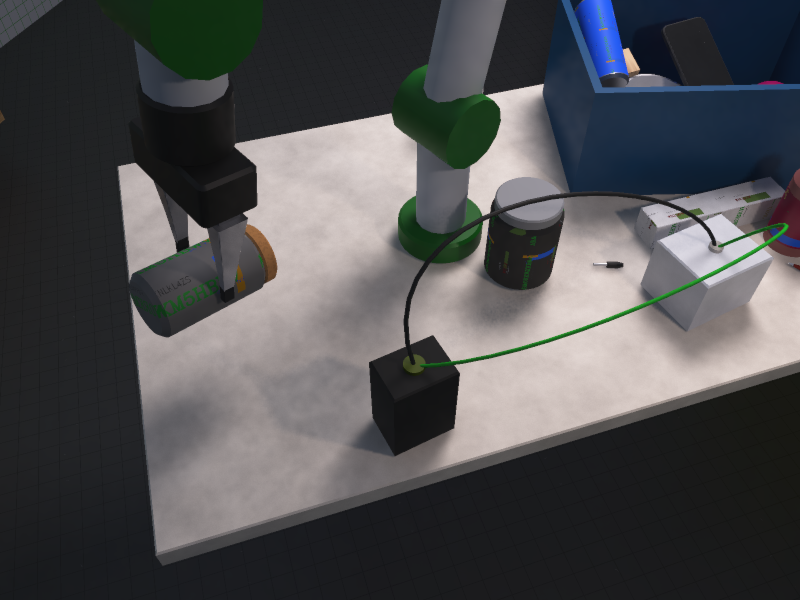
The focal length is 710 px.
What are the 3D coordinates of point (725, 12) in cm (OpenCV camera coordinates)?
(49.3, -43.5, 107.3)

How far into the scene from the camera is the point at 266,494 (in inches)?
28.41

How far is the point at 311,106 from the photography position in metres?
2.443

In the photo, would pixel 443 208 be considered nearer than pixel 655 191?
Yes

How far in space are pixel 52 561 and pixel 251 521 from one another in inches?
37.76

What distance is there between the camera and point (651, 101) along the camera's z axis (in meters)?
0.898

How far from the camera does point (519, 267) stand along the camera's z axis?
862 millimetres

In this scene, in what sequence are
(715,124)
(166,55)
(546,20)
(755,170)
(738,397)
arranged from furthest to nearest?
(546,20)
(738,397)
(755,170)
(715,124)
(166,55)

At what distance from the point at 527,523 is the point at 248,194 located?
1107 mm

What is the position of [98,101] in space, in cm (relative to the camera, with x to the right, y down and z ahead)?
(-105.0, -69.1, 246.8)

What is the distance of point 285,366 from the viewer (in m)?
0.825

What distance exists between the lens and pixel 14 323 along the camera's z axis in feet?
5.988

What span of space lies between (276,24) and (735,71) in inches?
81.92

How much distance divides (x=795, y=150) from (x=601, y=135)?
273 mm

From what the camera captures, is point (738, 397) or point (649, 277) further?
point (738, 397)

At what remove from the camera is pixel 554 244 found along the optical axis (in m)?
0.851

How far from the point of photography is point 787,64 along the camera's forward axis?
1.110 m
